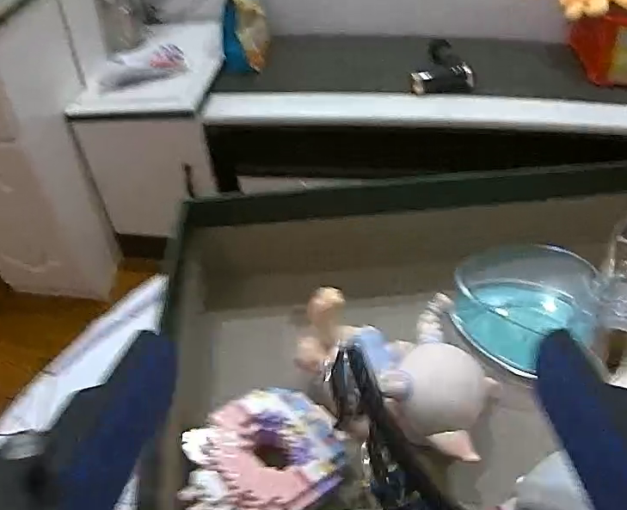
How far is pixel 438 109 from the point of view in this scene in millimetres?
921

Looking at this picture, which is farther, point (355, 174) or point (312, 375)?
point (355, 174)

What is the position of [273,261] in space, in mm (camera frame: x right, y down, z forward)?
(-20, 3, 257)

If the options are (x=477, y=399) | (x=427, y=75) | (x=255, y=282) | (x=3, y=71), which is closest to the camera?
(x=477, y=399)

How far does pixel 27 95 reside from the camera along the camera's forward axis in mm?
856

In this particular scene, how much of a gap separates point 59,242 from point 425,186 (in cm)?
102.4

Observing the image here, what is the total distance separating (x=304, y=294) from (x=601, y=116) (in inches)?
34.34

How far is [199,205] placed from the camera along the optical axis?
0.238 m

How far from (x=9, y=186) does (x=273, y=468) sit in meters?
0.991

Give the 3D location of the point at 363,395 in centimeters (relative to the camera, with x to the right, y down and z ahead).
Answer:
(1.7, 5.1, 18.5)

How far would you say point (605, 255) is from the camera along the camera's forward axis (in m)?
0.255

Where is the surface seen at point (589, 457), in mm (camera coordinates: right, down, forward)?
(47, 37, 78)

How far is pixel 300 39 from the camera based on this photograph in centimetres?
116.3

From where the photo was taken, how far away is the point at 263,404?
0.645 ft

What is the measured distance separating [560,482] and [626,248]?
0.134m

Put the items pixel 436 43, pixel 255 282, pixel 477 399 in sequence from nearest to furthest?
pixel 477 399, pixel 255 282, pixel 436 43

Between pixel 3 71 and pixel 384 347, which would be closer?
pixel 384 347

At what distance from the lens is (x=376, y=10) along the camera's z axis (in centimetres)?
112.8

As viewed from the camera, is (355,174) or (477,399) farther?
(355,174)

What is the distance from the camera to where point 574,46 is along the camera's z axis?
3.451 ft

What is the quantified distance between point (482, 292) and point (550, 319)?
0.118 feet

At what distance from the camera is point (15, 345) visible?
1118mm

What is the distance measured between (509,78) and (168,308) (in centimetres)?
97.8
